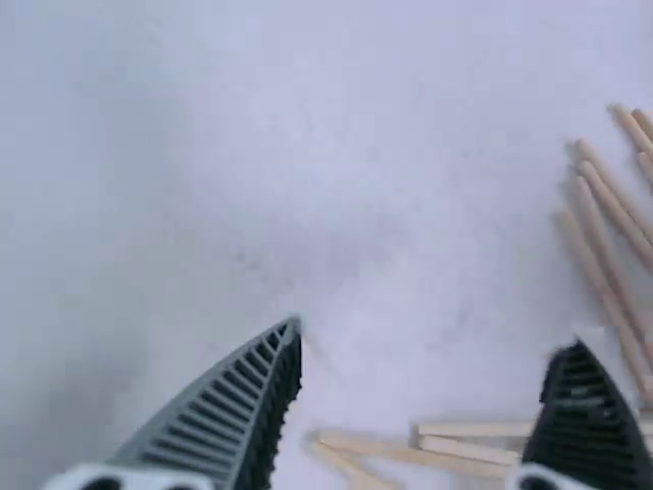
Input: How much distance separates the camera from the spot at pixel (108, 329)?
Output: 0.182 meters
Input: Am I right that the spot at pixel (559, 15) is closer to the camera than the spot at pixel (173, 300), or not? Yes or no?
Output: No
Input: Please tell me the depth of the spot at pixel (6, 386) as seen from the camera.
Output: 0.174 meters
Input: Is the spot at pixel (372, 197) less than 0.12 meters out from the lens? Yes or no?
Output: No
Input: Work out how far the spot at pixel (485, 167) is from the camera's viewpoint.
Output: 0.213 meters
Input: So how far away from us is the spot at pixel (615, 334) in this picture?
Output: 0.194 meters
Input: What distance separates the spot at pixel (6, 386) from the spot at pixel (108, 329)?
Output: 0.041 meters
